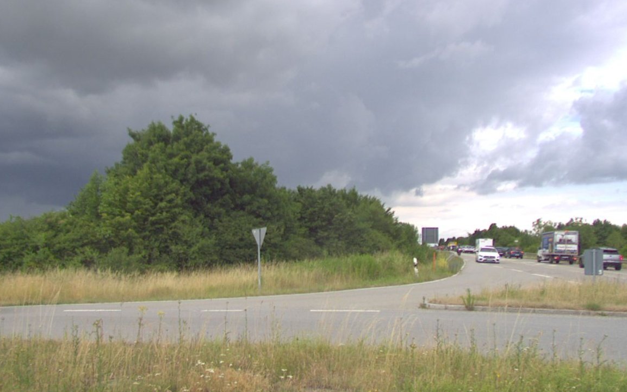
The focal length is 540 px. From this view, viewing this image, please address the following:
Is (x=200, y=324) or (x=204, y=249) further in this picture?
(x=204, y=249)

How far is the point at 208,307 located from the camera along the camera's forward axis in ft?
44.9

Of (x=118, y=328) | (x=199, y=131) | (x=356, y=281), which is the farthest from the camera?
(x=199, y=131)

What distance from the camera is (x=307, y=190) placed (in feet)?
135

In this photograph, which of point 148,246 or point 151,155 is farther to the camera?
point 151,155

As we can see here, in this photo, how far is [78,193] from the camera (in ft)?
101

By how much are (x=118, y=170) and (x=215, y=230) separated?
7.83 metres

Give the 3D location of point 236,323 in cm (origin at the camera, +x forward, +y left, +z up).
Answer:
(1035, 151, -241)

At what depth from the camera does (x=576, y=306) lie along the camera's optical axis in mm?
12211

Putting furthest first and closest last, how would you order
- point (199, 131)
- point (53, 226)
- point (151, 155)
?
point (199, 131) > point (151, 155) > point (53, 226)

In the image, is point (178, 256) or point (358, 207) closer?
point (178, 256)

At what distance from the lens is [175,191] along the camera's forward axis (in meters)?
30.6

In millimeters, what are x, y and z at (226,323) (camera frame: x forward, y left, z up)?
(10389, 1705, -2430)

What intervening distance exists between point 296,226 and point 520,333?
88.2ft

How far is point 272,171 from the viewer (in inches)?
1423

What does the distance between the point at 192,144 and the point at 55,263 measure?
1150 centimetres

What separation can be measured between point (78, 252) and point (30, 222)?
348 cm

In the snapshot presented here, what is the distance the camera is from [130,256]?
2812 centimetres

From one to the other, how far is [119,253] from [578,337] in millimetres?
21673

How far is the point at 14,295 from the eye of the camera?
1191 centimetres

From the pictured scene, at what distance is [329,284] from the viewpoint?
2265 centimetres

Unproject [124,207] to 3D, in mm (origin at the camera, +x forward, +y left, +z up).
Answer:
(29387, 10577, -600)

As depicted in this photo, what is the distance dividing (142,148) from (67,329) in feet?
86.2
